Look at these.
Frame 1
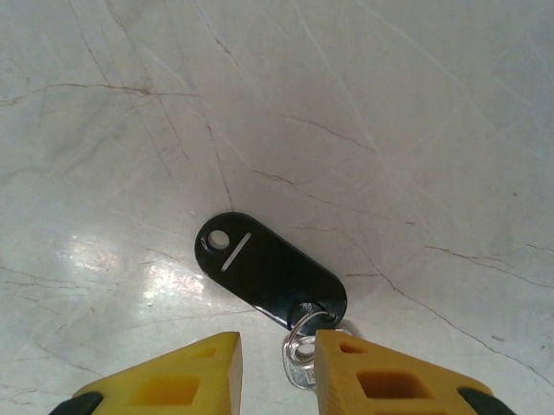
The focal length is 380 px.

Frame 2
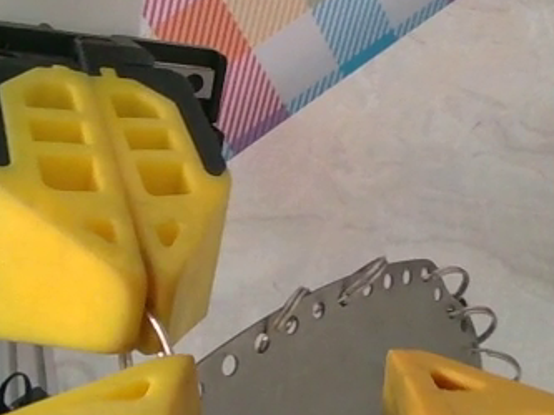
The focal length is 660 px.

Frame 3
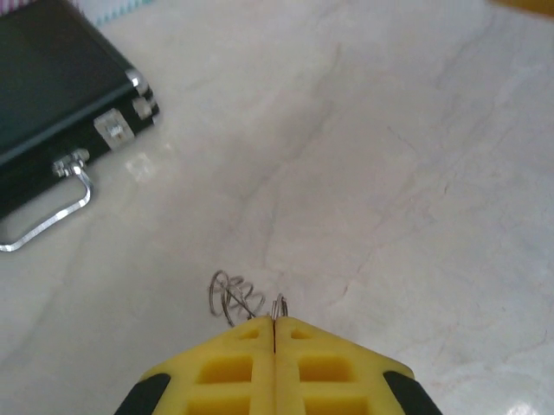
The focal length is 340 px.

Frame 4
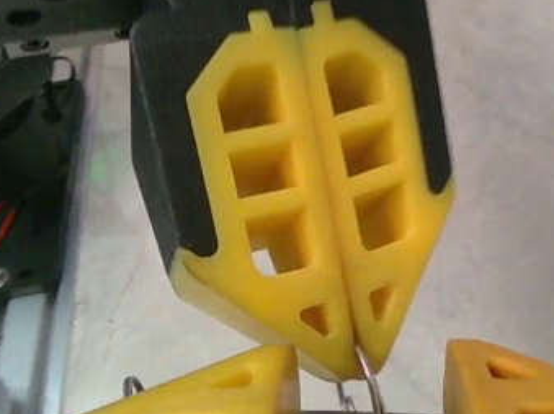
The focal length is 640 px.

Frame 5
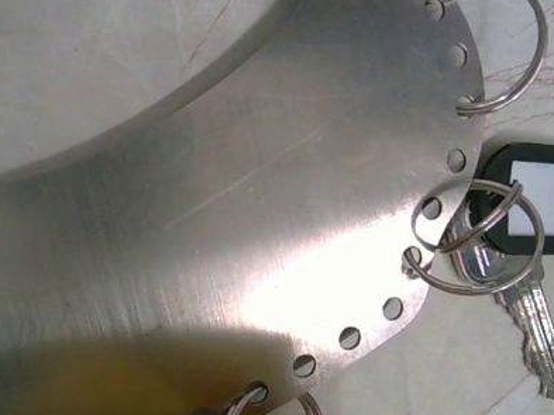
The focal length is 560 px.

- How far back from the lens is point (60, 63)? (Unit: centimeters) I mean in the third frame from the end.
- 33.1 cm.
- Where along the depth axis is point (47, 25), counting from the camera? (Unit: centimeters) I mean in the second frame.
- 16.9 cm.
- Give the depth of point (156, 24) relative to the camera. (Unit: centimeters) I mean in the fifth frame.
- 8.8 cm.
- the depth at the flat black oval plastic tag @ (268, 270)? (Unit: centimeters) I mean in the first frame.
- 10.8 cm.
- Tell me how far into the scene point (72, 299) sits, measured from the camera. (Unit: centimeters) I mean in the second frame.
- 11.1 cm.
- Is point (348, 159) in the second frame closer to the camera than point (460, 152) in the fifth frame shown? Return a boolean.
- False
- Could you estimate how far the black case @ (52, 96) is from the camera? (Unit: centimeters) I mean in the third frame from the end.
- 31.0 cm.
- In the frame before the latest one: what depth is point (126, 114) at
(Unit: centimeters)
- 52.1 cm.
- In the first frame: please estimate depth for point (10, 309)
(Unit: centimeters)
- 11.6 cm.
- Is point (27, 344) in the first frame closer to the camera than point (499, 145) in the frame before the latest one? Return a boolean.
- True
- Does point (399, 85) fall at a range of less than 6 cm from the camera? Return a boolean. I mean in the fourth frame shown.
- False
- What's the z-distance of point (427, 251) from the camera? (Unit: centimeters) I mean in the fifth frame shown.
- 10.6 cm.
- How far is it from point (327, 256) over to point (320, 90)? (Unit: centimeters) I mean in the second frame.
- 33.4 cm.
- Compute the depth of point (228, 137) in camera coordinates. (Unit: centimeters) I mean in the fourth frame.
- 10.1 cm.
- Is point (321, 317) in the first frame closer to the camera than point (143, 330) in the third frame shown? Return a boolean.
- True
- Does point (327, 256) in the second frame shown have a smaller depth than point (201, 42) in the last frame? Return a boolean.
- False
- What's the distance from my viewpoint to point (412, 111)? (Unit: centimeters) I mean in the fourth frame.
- 10.9 cm.
